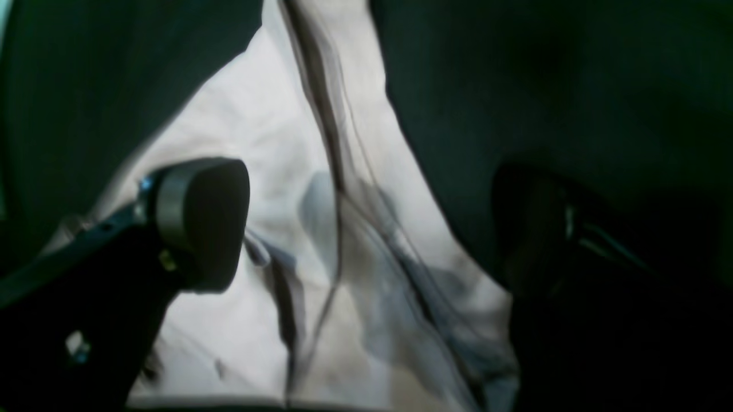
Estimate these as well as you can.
Tell me the distance between the camera and point (540, 83).
3.5 inches
farther from camera: point (555, 66) or point (308, 91)?
point (308, 91)
Say the depth of point (686, 106).
3.0 inches
How far off is point (344, 198) from whoever took this picture?
4.7 inches
What distance separates point (296, 128) from the camera?
5.3 inches
How far does point (292, 134) lie from the point of view of this shot?
5.4 inches
